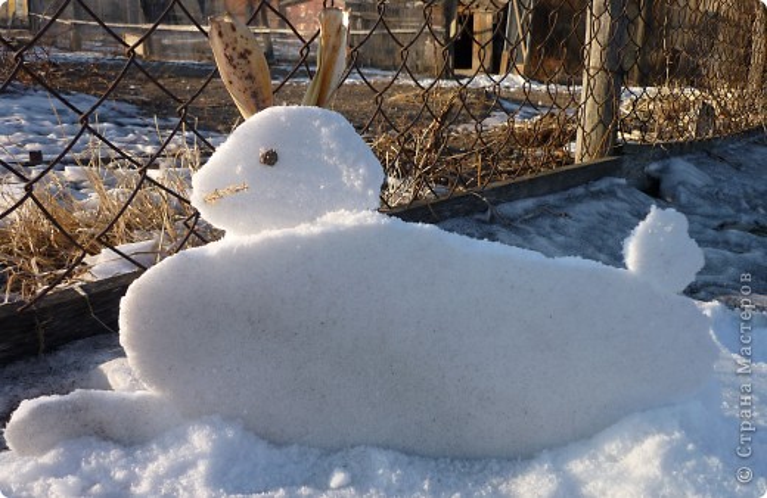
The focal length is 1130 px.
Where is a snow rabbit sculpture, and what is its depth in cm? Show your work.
Position in the image: (384, 320)
Endpoints: (124, 302), (708, 338)
Span in the image = √((708 - 124)² + (338 - 302)²) = 585 px
True span ≈ 55.0 cm
Depth = focal length · true span / span in the image = 1130 · 55.0 / 585 = 106.2 cm
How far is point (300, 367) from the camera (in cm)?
107.1
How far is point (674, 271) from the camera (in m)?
1.064
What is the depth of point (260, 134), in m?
1.065
